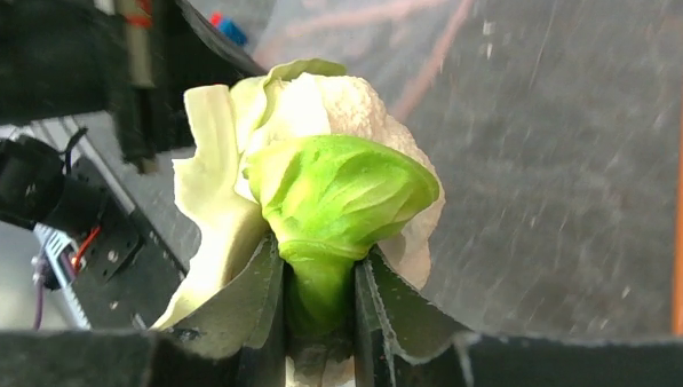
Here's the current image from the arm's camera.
**Question:** How far does the point at <476, 174> lie from the point of view of this shot? I need it in mm.
**Answer:** about 392 millimeters

**Question:** Which is nearer in depth, the point at <40, 58> or the point at <237, 164>?
**Answer:** the point at <237, 164>

**Question:** Guess how far the point at <10, 94> is from the lens. I need it in mm.
**Answer:** about 195 millimeters

**Question:** Nearer to camera: the point at <383, 266>, or the point at <630, 318>?
**Answer:** the point at <383, 266>

**Question:** What's the 3D distance the point at <322, 269> to the point at <476, 174>? I need it in mm.
**Answer:** about 296 millimeters

**Question:** Estimate how far from the lens the point at <322, 269> is. I need it in mm.
**Answer:** about 119 millimeters

